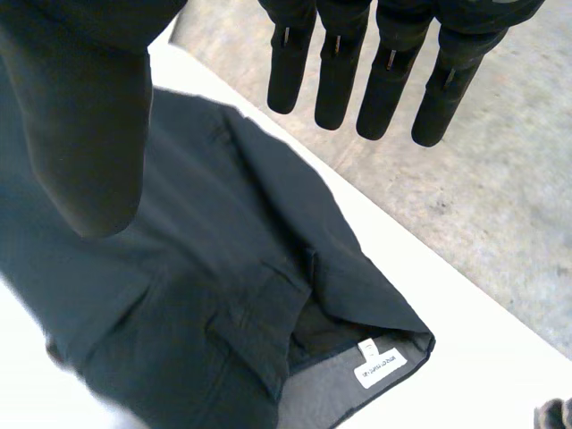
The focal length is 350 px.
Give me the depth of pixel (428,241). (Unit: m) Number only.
0.65

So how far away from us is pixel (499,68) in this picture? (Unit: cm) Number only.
55

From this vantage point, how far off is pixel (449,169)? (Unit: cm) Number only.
62

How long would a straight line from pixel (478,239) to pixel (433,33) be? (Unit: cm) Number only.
36

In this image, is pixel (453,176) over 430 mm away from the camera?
Yes.

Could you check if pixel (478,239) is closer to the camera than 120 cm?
Yes.

